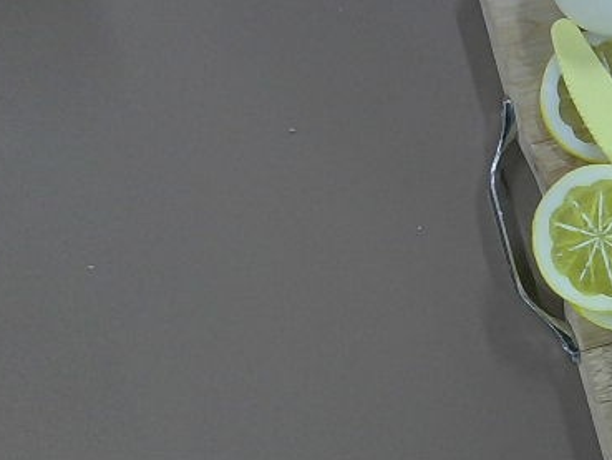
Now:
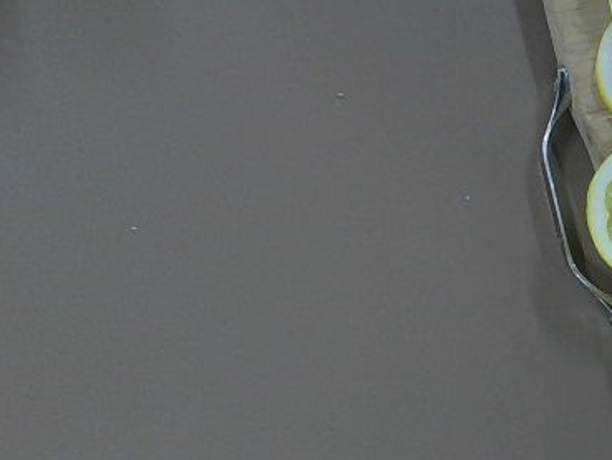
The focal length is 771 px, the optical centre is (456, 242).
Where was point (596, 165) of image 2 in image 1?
[542, 193]
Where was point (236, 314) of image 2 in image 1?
[193, 349]
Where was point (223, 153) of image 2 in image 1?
[177, 190]
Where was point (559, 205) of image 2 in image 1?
[508, 232]
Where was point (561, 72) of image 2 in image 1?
[506, 103]
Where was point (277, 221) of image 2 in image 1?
[232, 256]
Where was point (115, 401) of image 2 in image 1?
[75, 437]
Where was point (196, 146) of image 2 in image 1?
[151, 184]
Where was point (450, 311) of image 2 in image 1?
[404, 339]
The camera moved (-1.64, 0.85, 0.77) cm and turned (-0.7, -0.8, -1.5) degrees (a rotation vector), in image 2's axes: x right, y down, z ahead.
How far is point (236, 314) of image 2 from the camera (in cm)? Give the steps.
Match in image 1: (193, 349)
Lens distortion: small
Corrected for the turn = (193, 349) rotated by (0.7, 0.8, 1.5) degrees = (203, 332)
Shift in x = 203 - 236 = -33 px
Pixels from centre = 203 - 456 = -253 px
Depth = (focal length · move right - pixels from centre · move ahead) / shift = (771 · (-1.64) - (-253) · 0.77) / (-33) = (-1264.44 - (-194.81)) / (-33) = -1069.63 / (-33) = 32.4 cm
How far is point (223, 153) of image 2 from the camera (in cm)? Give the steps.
Match in image 1: (177, 190)
Lens distortion: small
Corrected for the turn = (177, 190) rotated by (0.7, 0.8, 1.5) degrees = (190, 174)
Shift in x = 190 - 223 = -33 px
Pixels from centre = 190 - 456 = -266 px
Depth = (focal length · move right - pixels from centre · move ahead) / shift = (771 · (-1.64) - (-266) · 0.77) / (-33) = (-1264.44 - (-204.82)) / (-33) = -1059.62 / (-33) = 32.1 cm
